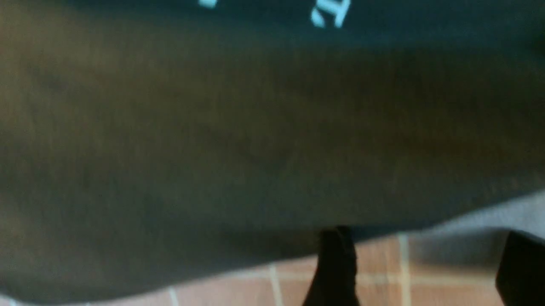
The range from the camera to the spot at (x=241, y=228) is 0.14 m.
Along the camera's viewing axis, the spot at (x=335, y=219) is 0.13 m out.
The z-distance from the camera to the spot at (x=358, y=25) is 0.11 m.
From where the picture was taken, the spot at (x=252, y=15) is about 0.11 m away.
The spot at (x=230, y=43) is at a depth of 0.12 m.
The camera sees the spot at (x=460, y=62) at a depth of 0.10 m.
The spot at (x=420, y=82) lies at roughly 0.10 m from the camera.
